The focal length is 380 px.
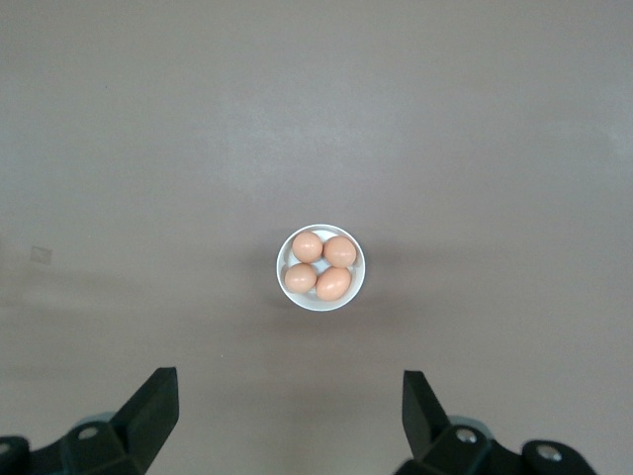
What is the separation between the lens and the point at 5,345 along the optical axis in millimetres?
578

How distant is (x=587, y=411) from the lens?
0.598 m

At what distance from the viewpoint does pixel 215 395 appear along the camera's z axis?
1.941 feet

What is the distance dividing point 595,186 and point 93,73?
73.6 cm

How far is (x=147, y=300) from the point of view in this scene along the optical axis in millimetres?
571

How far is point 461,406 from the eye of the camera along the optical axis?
0.596 meters

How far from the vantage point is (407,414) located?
0.451 feet

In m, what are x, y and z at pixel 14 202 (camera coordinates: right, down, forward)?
(-0.442, -0.053, 0.549)

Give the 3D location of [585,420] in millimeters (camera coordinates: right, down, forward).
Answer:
(421, 286, 600)

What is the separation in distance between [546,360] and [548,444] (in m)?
0.587

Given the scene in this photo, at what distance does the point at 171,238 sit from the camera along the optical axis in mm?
559

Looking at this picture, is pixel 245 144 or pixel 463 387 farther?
pixel 463 387

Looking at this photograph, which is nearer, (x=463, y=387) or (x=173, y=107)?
(x=173, y=107)

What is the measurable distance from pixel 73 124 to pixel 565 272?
0.749 metres

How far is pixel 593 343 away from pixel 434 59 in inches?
19.38

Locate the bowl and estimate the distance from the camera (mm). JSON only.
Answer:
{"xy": [320, 268], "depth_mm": 542}

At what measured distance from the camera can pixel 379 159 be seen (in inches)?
21.55

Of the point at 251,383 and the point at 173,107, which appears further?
the point at 251,383
